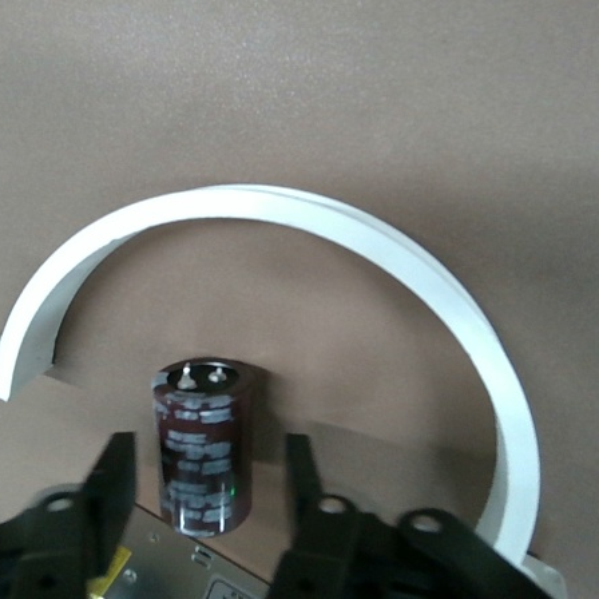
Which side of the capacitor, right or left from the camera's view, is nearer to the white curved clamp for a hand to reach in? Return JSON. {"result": "left"}
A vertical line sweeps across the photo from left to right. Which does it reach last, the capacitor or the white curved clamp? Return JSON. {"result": "the capacitor"}
